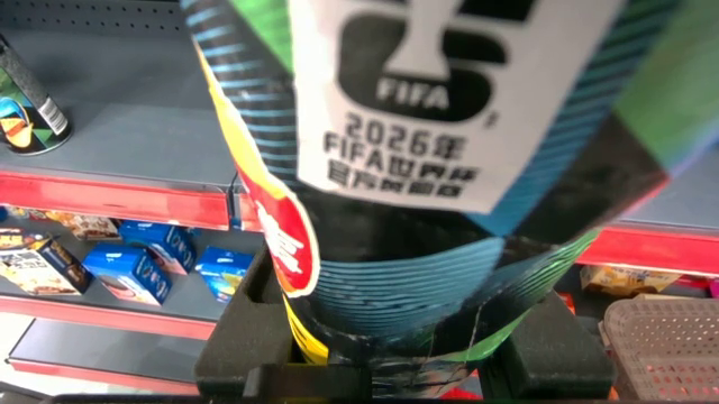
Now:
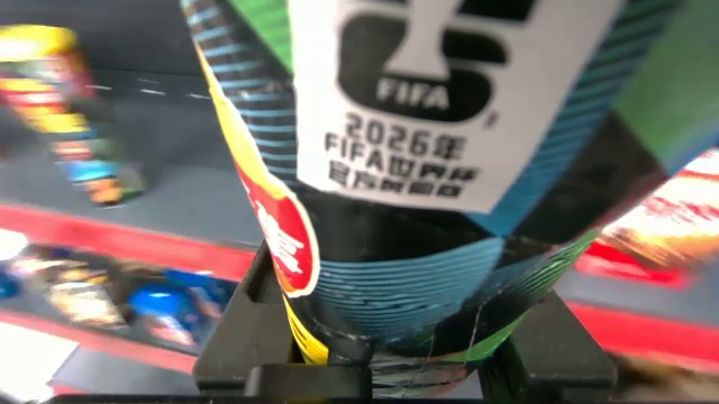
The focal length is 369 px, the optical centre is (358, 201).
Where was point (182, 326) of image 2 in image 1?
[144, 285]
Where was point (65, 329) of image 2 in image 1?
[13, 301]
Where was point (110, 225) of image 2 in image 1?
[39, 173]
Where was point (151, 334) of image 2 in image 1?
[112, 297]
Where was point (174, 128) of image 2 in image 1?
[106, 64]
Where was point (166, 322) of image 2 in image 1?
[126, 283]
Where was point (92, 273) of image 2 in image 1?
[29, 238]
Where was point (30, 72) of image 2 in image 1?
out of view
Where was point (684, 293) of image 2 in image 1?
[661, 203]
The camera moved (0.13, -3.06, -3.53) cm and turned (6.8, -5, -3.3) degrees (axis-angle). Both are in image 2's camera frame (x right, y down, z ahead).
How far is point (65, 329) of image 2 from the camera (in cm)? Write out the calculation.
Match in image 1: (13, 301)
Lens distortion: small
Corrected for the turn = (13, 301) rotated by (-6.8, 5, 3.3) degrees = (52, 322)
Disparity in x = 52 − 65 = -13 px
Pixels from centre = 52 − 358 = -306 px
Depth = (focal length × move right − pixels from centre × move ahead) ÷ disparity = (369 × 0.13 − (-306) × (-3.53)) ÷ (-13) = (47.97 − 1080.18) ÷ (-13) = -1032.21 ÷ (-13) = 79.4 cm
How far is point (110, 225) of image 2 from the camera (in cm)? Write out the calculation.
Match in image 1: (39, 173)
Lens distortion: small
Corrected for the turn = (39, 173) rotated by (-6.8, 5, 3.3) degrees = (93, 201)
Disparity in y = 201 − 225 = -24 px
Pixels from centre = 201 − 201 = 0 px
Depth = (focal length × move down − pixels from centre × move ahead) ÷ disparity = (369 × (-3.06) − 0 × (-3.53)) ÷ (-24) = (-1129.14 − 0) ÷ (-24) = -1129.14 ÷ (-24) = 47.0 cm
